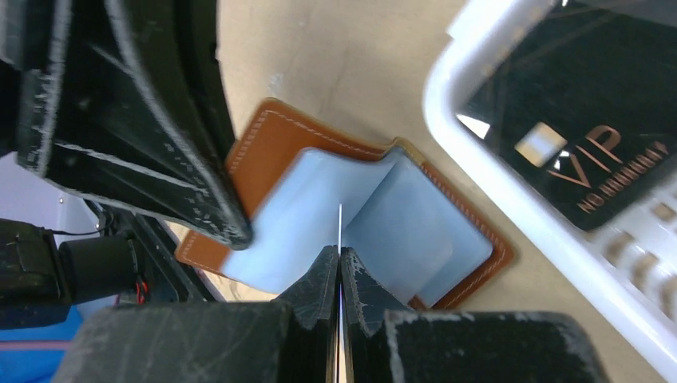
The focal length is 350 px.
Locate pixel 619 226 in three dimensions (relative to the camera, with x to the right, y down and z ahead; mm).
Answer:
(97, 11, 121)

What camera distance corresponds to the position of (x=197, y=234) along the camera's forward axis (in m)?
0.15

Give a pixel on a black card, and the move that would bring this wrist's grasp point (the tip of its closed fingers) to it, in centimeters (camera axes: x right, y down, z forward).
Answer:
(559, 104), offset (6.5, -5.3, -4.6)

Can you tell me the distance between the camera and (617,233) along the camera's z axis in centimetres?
12.2

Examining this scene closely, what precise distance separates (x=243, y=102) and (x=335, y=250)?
168 millimetres

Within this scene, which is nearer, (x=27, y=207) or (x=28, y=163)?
(x=28, y=163)

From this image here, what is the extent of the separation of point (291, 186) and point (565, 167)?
9.5 centimetres

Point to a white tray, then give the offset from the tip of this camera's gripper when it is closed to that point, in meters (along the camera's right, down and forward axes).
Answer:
(488, 179), offset (0.048, -0.031, -0.037)

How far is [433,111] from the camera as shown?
0.12 metres

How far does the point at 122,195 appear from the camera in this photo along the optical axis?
0.448 feet

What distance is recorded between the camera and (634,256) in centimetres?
11.9

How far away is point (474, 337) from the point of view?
3.2 cm

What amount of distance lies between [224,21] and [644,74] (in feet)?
0.87

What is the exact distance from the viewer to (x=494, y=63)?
0.11 m

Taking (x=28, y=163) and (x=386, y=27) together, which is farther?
(x=386, y=27)

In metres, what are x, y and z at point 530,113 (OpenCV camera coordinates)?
(0.057, -0.026, 0.106)

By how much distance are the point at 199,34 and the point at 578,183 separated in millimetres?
130

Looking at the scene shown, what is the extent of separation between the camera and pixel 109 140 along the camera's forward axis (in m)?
0.12

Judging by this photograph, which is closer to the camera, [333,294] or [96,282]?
[333,294]
